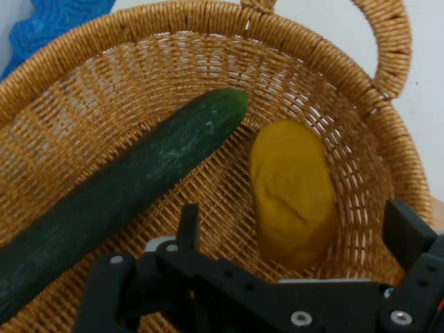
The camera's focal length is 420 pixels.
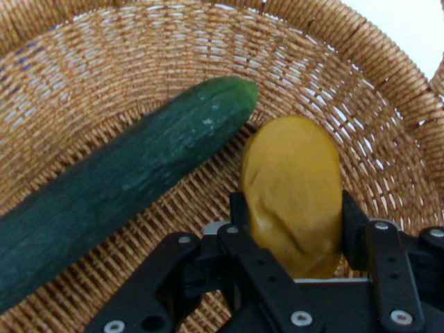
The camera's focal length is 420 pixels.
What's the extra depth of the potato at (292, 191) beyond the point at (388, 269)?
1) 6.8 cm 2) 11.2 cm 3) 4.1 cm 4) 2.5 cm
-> 1)
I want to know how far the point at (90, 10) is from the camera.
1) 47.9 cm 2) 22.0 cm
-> 2)
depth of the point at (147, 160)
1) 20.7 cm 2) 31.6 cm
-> 1)
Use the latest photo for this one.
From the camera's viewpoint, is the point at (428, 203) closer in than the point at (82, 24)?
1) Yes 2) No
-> 1)
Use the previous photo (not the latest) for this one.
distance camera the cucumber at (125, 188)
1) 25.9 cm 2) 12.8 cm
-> 1)
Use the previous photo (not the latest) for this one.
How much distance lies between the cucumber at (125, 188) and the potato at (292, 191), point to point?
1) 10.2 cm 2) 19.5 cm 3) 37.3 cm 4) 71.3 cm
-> 1)
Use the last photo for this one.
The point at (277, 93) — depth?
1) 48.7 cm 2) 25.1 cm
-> 2)
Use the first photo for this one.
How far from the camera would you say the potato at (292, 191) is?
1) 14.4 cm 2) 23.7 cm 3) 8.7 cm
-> 2)
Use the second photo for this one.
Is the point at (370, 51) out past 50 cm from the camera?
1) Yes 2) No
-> 2)
